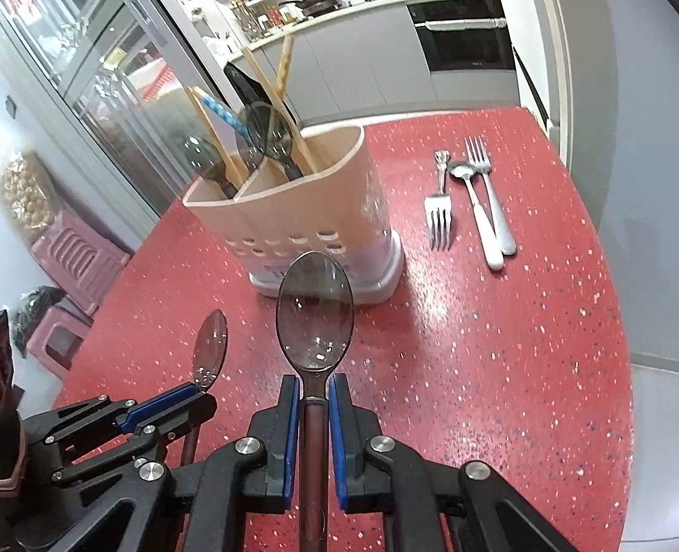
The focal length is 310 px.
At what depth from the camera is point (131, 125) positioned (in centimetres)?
71.9

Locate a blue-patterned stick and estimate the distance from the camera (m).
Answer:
(220, 111), 0.234 m

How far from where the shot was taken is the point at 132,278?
1.652 ft

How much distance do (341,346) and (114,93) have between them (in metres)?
0.986

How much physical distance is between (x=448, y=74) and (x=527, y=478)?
1.969 metres

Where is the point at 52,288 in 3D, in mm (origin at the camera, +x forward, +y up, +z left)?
(1075, -20, 1423)

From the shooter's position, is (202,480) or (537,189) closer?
(202,480)

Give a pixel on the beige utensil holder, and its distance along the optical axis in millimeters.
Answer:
(319,197), 194 millimeters

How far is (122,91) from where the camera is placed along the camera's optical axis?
61.2 cm

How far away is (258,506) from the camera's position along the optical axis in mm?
59

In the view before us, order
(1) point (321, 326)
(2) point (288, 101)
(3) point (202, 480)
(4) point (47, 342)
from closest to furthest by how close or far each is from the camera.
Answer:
(3) point (202, 480)
(1) point (321, 326)
(4) point (47, 342)
(2) point (288, 101)

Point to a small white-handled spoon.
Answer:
[475,209]

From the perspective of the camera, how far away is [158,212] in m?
1.116

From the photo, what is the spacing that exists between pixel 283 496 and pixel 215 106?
0.932ft

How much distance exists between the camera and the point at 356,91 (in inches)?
72.39

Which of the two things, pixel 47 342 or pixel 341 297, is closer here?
pixel 341 297

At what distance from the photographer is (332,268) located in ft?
0.481

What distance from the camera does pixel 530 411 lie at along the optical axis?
0.169 metres

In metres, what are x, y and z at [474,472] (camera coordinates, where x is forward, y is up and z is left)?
(0.061, -0.047, -0.035)

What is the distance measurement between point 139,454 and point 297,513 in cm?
12.2
